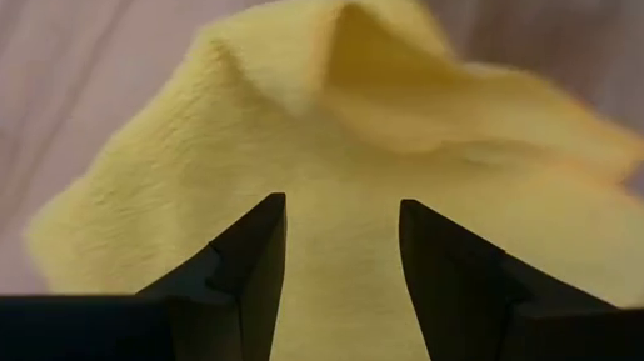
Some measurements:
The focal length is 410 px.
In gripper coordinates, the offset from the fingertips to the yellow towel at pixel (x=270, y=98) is 0.022 m left, 0.023 m up and 0.032 m forward.
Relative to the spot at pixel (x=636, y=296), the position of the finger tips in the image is higher.
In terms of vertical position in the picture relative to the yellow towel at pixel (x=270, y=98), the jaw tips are further down.
